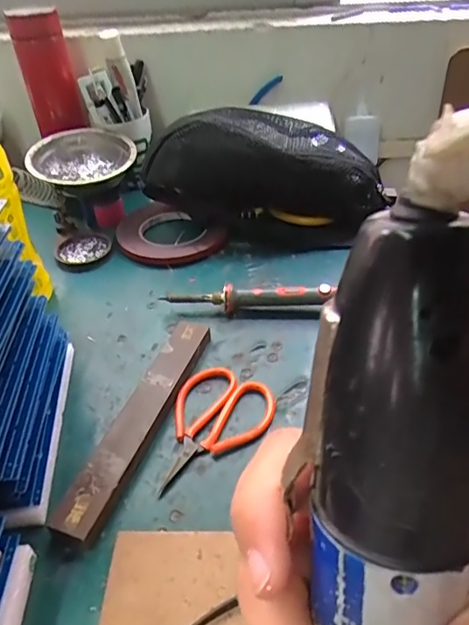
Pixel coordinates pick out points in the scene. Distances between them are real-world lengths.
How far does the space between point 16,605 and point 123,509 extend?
0.266 ft

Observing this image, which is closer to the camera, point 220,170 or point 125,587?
point 125,587

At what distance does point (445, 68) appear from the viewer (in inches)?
22.16

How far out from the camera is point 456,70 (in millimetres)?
575

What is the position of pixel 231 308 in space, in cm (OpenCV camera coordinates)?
(-0.3, -0.4, 48.0)

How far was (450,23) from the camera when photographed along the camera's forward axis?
1.543 ft

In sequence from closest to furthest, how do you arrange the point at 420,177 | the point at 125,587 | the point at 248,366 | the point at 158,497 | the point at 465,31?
the point at 420,177
the point at 125,587
the point at 158,497
the point at 248,366
the point at 465,31

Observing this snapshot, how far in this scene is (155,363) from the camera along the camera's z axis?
0.424 metres

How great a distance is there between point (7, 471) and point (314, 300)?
295 mm

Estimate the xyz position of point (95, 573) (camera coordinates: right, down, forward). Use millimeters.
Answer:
(-86, 163, 308)

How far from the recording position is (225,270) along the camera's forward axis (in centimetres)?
53.6

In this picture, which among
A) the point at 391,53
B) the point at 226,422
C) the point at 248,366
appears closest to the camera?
the point at 226,422

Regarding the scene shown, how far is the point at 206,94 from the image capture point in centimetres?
69.2

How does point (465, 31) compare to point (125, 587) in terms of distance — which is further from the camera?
point (465, 31)

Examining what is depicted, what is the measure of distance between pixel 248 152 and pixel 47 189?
0.234 metres

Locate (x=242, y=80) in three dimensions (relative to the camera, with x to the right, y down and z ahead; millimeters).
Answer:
(11, -317, 675)

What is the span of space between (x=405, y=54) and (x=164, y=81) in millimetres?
315

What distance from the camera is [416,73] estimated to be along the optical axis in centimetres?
58.7

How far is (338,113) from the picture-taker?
0.646 meters

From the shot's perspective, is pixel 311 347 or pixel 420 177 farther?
pixel 311 347

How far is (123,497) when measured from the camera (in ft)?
1.135

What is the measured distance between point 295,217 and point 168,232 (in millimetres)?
159
